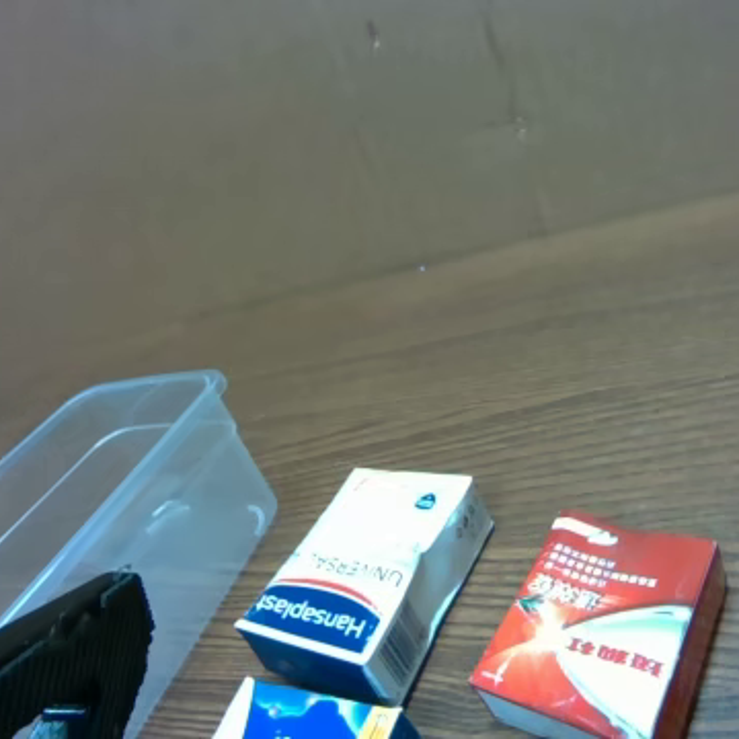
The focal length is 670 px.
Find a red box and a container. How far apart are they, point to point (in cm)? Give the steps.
Red box: pixel (592, 664), depth ≈ 23.6 cm
Container: pixel (130, 489), depth ≈ 30.9 cm
Difference in the image plane ≈ 20.6 cm
Depth difference = 30.9 - 23.6 = 7.3 cm
Total distance = sqrt(difference in the image plane^2 + depth difference^2) = sqrt(20.6^2 + 7.3^2) = 21.9 cm
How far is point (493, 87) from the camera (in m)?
0.566
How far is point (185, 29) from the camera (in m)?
0.587
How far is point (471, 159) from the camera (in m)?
0.606
